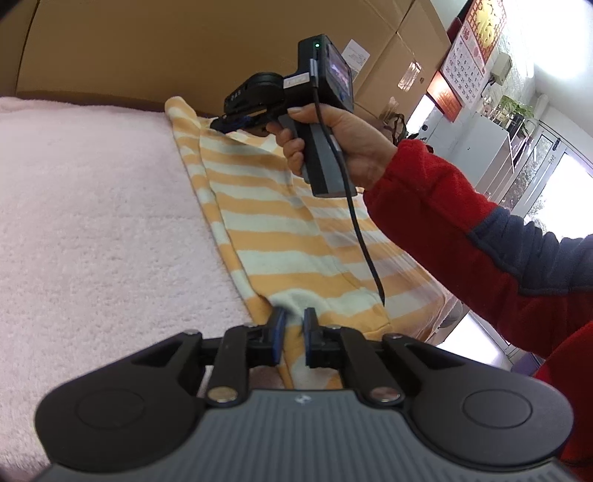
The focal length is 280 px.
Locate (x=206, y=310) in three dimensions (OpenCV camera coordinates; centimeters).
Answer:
(-6.0, 3.8, 15.7)

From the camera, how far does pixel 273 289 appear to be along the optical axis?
18.7cm

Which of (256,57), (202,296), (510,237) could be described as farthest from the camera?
(256,57)

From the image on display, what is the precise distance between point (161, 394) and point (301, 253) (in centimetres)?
18.7

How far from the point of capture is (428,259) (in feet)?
0.896

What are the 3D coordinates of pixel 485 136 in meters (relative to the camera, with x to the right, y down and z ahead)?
(0.874, -0.534, 1.056)

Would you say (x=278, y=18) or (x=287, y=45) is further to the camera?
(x=287, y=45)

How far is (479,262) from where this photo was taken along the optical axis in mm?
235

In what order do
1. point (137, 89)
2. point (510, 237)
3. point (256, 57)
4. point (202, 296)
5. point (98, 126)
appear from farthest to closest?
point (256, 57) > point (137, 89) > point (98, 126) > point (510, 237) > point (202, 296)

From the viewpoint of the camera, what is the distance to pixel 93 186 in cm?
18.2

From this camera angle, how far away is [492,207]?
0.764 feet

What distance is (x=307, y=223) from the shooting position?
28.4 cm

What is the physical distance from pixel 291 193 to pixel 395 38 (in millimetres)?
534

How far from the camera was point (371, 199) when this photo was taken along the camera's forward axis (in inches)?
11.27

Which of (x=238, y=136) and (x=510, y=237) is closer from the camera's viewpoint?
(x=510, y=237)

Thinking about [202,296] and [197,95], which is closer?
[202,296]

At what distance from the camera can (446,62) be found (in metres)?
0.688

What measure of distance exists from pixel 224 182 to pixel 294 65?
1.105 ft

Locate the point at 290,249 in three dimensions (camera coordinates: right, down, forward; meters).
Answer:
(-0.012, 0.002, 0.235)

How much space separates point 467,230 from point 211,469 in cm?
26.9

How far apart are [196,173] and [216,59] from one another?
0.265m

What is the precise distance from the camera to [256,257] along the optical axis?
20.8 cm

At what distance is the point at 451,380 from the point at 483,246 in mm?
218
